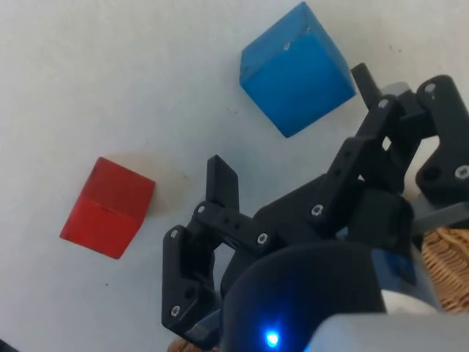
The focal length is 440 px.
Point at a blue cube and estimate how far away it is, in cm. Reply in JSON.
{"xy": [297, 70], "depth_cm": 24.6}
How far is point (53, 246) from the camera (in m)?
0.421
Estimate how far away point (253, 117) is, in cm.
32.4
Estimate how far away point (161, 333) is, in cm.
50.4
